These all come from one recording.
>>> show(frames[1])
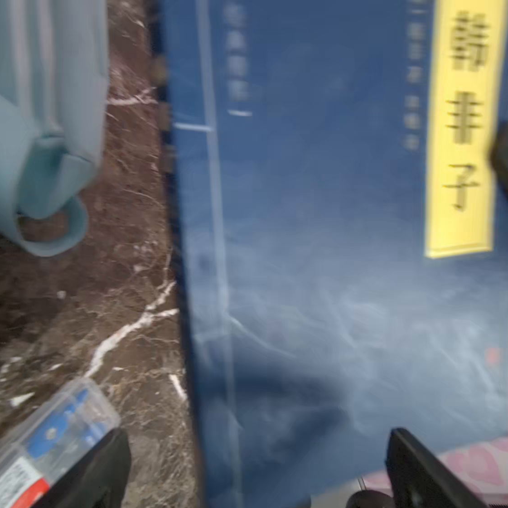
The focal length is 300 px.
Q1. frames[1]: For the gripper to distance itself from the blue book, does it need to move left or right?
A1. Left.

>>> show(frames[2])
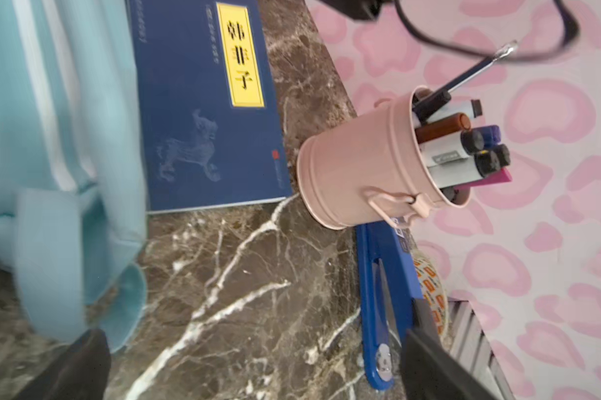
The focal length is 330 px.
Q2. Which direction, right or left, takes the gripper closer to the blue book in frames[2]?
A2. Left.

